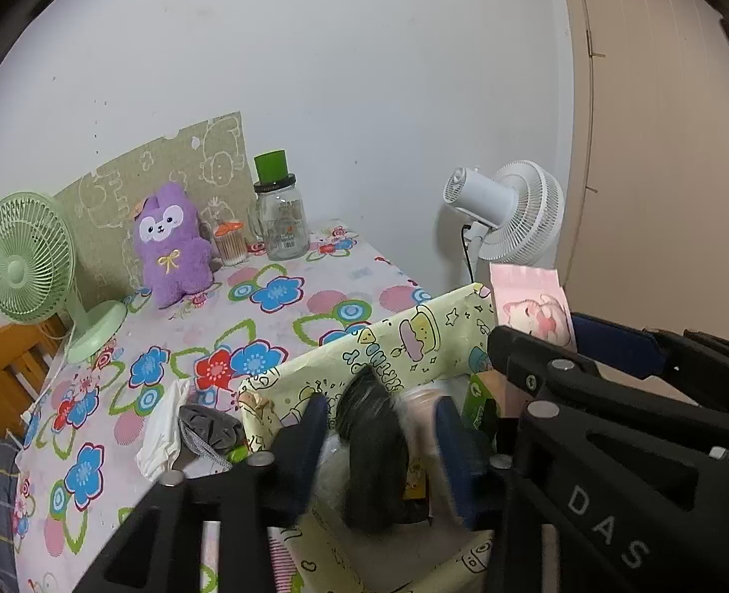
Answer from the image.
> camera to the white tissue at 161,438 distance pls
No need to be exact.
About 19 centimeters.
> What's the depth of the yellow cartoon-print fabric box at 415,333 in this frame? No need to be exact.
About 22 centimeters.
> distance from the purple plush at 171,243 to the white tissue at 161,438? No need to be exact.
About 36 centimeters.
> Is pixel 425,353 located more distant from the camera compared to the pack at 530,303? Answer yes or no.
Yes.
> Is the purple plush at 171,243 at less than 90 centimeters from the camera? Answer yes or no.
Yes.
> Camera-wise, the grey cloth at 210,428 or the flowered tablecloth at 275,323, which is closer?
The grey cloth.
